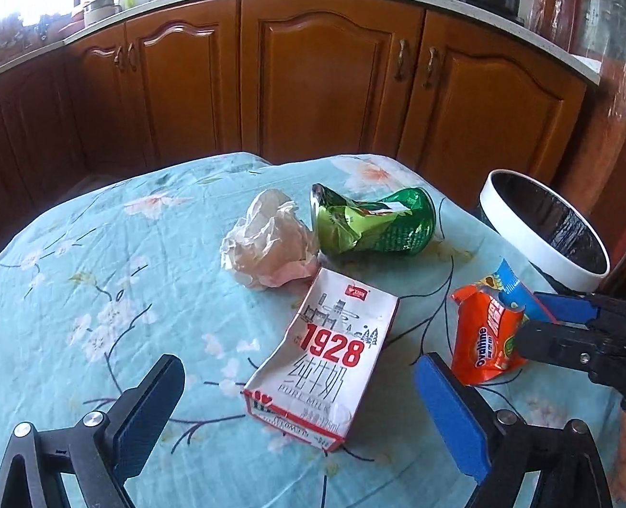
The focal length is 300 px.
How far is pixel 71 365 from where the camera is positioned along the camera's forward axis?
0.149 m

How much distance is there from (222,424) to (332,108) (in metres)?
0.784

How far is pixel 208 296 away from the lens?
0.668ft

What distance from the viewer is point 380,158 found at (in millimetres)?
380

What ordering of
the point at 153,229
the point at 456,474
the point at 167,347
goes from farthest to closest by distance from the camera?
1. the point at 153,229
2. the point at 167,347
3. the point at 456,474

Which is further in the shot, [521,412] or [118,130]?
[118,130]

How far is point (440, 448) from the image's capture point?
134 millimetres

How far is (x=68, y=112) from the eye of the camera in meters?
0.886

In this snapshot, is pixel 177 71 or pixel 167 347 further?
pixel 177 71

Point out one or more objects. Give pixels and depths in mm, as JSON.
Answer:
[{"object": "crushed green can", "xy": [373, 226], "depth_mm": 204}, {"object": "crumpled tissue wad", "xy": [267, 248], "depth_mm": 185}, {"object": "milk carton", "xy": [325, 358], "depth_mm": 143}, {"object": "table", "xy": [57, 329], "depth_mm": 166}]

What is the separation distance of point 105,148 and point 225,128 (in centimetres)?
63.6

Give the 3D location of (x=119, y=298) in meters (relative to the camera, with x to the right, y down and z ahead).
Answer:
(-0.145, 0.032, 0.194)

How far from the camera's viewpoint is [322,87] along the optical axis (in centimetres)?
71.5

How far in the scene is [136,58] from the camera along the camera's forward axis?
28.93 inches

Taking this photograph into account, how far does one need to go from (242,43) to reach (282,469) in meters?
0.897

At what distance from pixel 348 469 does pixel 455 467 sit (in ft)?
0.203

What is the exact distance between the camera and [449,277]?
0.228 m

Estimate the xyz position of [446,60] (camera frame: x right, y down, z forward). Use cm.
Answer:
(32.5, -47.4, 57.7)
